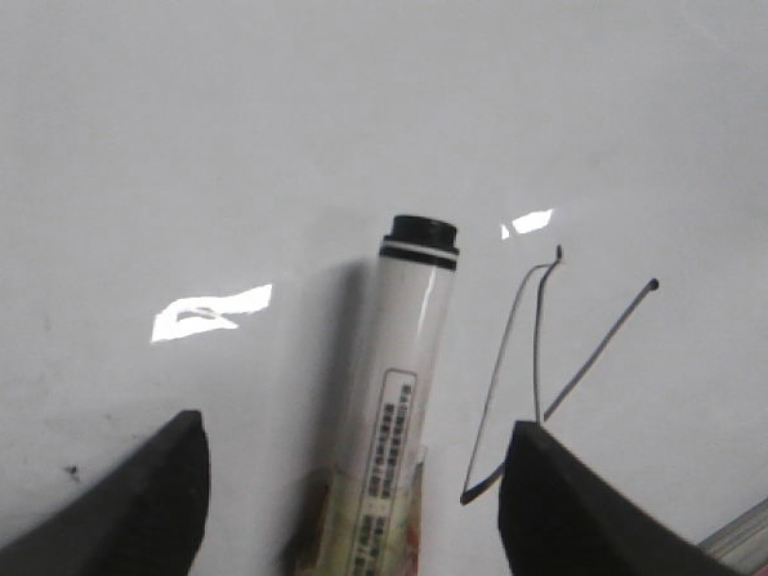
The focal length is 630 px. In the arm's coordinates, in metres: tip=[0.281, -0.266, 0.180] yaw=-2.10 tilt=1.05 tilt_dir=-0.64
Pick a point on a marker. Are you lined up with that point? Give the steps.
Marker: pixel (401, 385)
Where the gripper would land if lowered straight down: (354, 464)
Error right in the picture ≈ 0.006 m
Error up in the picture ≈ 0.010 m
Picture right, in the arm's axes = (cos(yaw), sin(yaw)) = (cos(-2.10), sin(-2.10)) = (-0.505, -0.863)
Picture up, in the arm's axes = (-sin(yaw), cos(yaw)) = (0.863, -0.505)
Move = error right · picture right + error up · picture up = 0.006 · (-0.505, -0.863) + 0.010 · (0.863, -0.505) = (0.006, -0.010) m
New position = tip + move = (0.281, -0.266) + (0.006, -0.010) = (0.287, -0.276) m
Distance to move = √(0.006² + (-0.010)²) = 0.012 m
Lined up (within 0.02 m)? 0.012 < 0.02, so yes
